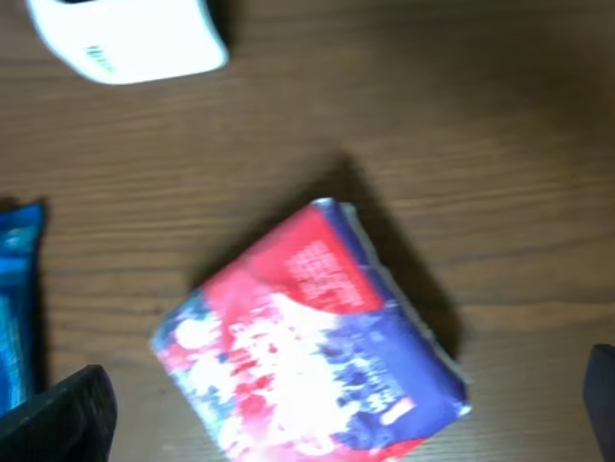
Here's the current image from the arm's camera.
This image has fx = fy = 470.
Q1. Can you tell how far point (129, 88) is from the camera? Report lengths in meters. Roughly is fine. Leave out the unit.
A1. 0.31

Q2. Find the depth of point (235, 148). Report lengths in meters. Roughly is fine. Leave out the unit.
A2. 0.30

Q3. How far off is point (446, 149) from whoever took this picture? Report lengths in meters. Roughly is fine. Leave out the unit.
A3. 0.28

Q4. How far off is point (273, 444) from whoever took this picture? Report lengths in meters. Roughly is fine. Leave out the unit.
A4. 0.23

